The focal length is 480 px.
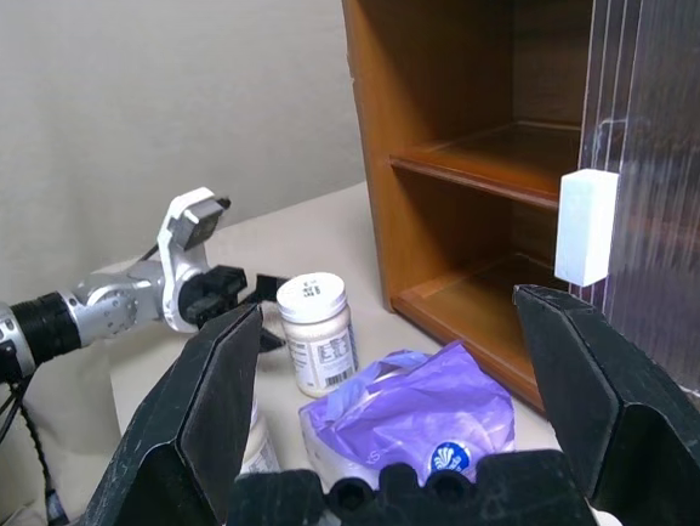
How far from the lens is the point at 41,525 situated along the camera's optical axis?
3.430 ft

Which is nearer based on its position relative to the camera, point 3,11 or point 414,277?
point 414,277

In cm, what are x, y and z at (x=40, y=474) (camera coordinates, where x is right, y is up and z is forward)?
(-72.5, -49.6, 105.5)

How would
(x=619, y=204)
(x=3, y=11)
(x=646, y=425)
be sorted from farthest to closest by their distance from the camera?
(x=3, y=11) → (x=619, y=204) → (x=646, y=425)

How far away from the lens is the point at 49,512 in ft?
3.659

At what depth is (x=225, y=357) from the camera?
0.282ft

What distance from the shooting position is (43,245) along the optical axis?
2.853 ft

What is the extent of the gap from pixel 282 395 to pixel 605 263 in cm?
26.8

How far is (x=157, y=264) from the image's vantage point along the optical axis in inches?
17.03

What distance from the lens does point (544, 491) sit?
0.191 ft

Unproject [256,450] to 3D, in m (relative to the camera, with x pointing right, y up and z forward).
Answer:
(-0.063, -0.126, 0.314)

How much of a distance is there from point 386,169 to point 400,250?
0.089 meters

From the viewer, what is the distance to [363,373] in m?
0.314

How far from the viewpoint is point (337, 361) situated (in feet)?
1.328

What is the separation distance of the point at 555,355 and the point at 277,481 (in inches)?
2.28

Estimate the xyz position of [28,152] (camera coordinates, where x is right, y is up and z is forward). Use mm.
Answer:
(-567, 195, 808)

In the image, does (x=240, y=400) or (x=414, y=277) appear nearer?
(x=240, y=400)

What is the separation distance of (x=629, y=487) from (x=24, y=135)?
98.0 cm

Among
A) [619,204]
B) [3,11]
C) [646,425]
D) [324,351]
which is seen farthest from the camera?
[3,11]

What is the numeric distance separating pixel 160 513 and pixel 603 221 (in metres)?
0.252

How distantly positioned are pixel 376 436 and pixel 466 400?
6.1 cm

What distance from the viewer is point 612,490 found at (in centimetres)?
7.4
